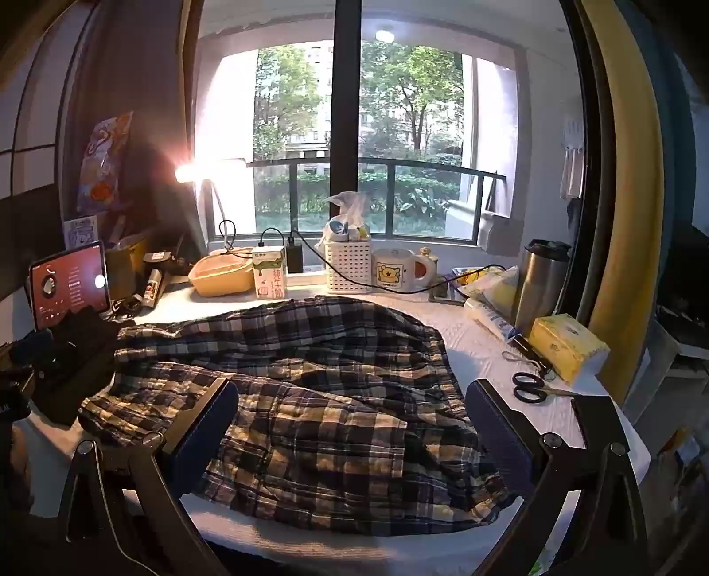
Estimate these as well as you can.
Which one's further back, the yellow tissue box located at (567, 350) or the spot at (551, 309)? Use a full sentence.
Out of the yellow tissue box located at (567, 350) and the spot at (551, 309), the one further from the camera is the spot at (551, 309).
Estimate the distance between the camera and the steel tumbler located at (540, 283). Use a full sentence.
The depth of the steel tumbler located at (540, 283) is 373 millimeters.
At what distance from the camera does the spot at (346, 87) appear? Use a full sentence.
From where the picture was taken, the spot at (346, 87) is about 518 millimeters away.
is the spot at (456, 136) behind the spot at (357, 354) depth-wise
Yes or no?
yes
